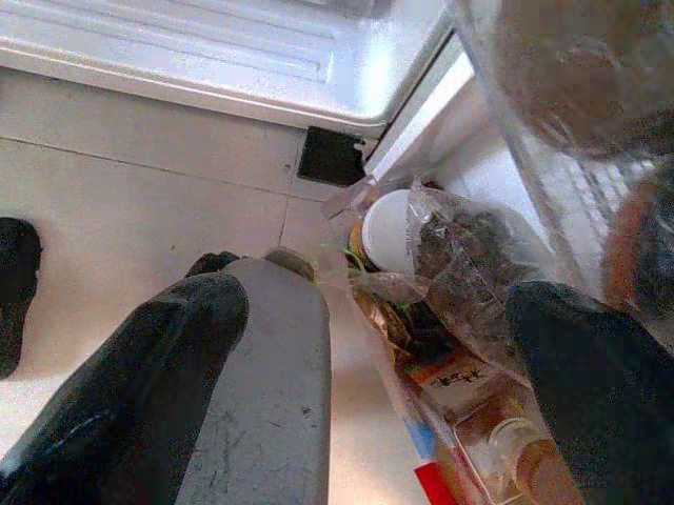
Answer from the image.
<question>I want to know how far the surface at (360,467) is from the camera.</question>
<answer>approximately 54.9 centimetres</answer>
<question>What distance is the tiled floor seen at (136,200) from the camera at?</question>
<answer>approximately 53.8 centimetres</answer>
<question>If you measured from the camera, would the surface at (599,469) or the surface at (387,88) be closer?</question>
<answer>the surface at (599,469)</answer>
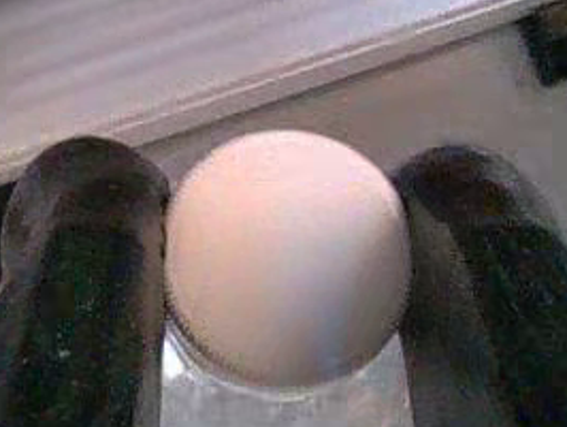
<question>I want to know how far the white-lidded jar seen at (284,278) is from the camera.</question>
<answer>approximately 8.8 centimetres</answer>
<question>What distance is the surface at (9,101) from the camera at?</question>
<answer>approximately 61.9 centimetres</answer>
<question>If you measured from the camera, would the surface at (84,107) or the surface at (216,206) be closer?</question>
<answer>the surface at (216,206)</answer>
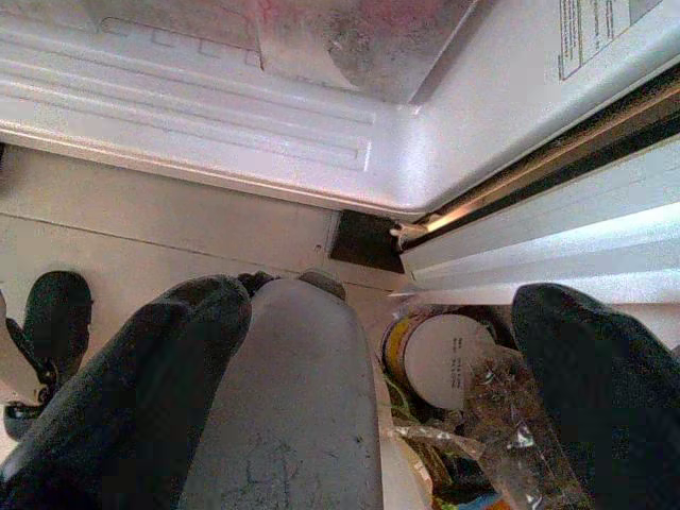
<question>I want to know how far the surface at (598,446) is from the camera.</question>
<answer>approximately 7.3 centimetres</answer>
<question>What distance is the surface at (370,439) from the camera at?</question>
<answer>approximately 11.9 centimetres</answer>
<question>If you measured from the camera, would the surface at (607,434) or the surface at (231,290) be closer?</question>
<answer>the surface at (607,434)</answer>
